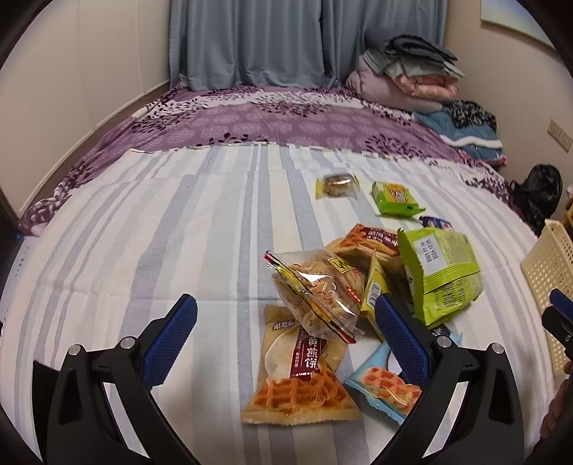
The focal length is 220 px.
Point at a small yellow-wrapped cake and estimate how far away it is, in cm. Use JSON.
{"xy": [336, 184], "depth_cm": 32.4}
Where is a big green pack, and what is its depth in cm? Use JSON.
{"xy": [439, 272], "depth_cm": 13.3}
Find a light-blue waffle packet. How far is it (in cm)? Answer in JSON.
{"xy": [383, 386], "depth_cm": 12.5}
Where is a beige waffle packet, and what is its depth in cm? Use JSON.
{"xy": [301, 376], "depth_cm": 12.5}
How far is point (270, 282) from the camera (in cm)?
21.5
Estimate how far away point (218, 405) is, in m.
0.131
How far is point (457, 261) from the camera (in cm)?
13.6
